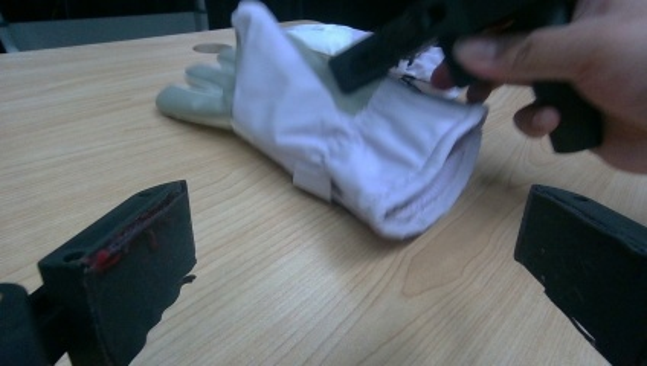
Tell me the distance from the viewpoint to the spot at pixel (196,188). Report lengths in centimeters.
20.1 centimeters
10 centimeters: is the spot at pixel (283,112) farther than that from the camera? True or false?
true
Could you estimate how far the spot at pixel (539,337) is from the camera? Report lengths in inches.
5.5 inches
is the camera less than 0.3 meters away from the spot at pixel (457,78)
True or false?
true
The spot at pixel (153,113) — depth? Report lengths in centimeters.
27.4 centimeters
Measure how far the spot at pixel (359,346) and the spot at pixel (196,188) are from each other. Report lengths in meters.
0.131 meters
